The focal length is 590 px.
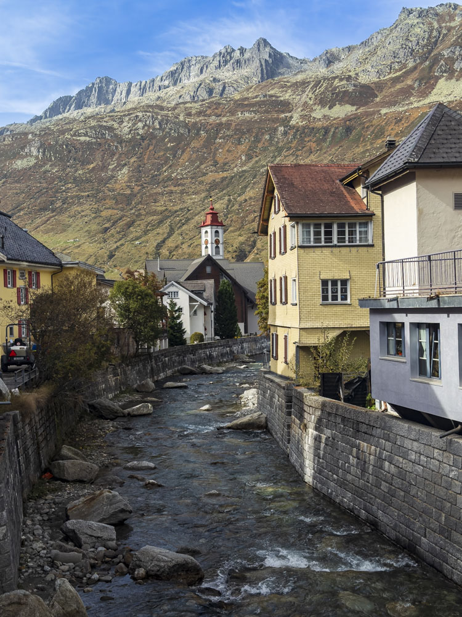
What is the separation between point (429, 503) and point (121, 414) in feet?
82.9

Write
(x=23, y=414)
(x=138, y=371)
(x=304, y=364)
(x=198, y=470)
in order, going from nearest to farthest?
(x=23, y=414) < (x=198, y=470) < (x=304, y=364) < (x=138, y=371)

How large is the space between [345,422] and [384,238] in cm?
1072

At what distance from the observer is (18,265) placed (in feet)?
136

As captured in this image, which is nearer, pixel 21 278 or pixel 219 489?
pixel 219 489

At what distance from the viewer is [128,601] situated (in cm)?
1359

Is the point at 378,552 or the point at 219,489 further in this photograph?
the point at 219,489

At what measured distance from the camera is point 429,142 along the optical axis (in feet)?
75.4

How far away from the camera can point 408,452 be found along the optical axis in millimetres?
15820

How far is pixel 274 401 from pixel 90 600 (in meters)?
17.7

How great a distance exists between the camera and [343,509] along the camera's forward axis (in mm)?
19375

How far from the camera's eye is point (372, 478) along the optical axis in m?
17.7

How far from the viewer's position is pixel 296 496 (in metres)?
21.1

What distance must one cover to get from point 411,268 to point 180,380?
37.2m

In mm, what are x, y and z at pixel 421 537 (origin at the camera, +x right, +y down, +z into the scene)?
(4843, 5816, 15039)

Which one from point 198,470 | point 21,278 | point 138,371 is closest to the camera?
point 198,470

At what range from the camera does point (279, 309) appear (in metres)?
37.5

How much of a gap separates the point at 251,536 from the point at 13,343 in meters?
21.2

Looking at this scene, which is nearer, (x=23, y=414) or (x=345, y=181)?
(x=23, y=414)

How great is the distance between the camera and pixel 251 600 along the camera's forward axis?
13828 mm

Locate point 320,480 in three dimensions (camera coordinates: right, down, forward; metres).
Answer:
(3.23, 6.21, 21.30)

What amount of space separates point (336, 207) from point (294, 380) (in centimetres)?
1011

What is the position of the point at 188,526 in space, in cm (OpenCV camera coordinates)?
(-133, 686, 1859)
